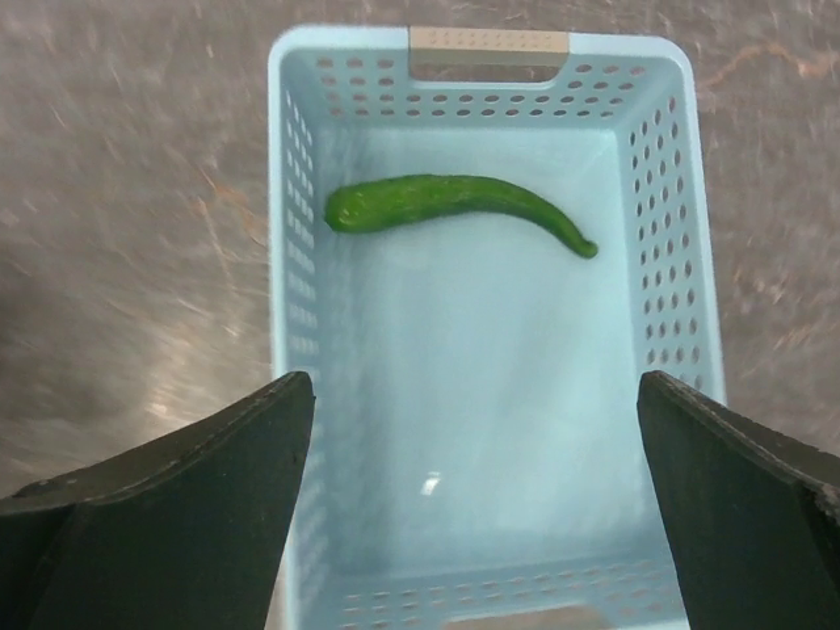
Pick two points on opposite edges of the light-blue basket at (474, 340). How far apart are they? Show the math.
Real size ~ 20.9 cm
Edges: (273, 328), (716, 326)
Size in the image = sqrt((716 - 273)**2 + (328 - 326)**2) = 443 px
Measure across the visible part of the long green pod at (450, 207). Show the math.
Real size ~ 14.2 cm
Edges: (330, 195), (571, 221)
Size in the image = sqrt((571 - 330)**2 + (221 - 195)**2) = 242 px
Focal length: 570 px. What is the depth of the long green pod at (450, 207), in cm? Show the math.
Distance from the camera = focal length * real size / size in the image = 570 * 14.2 / 242 = 33.4 cm
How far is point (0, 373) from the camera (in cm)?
30.6
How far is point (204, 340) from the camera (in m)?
0.323
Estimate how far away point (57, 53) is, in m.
0.327
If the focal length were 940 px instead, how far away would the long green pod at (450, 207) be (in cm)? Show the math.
Distance from the camera = focal length * real size / size in the image = 940 * 14.2 / 242 = 55.2 cm
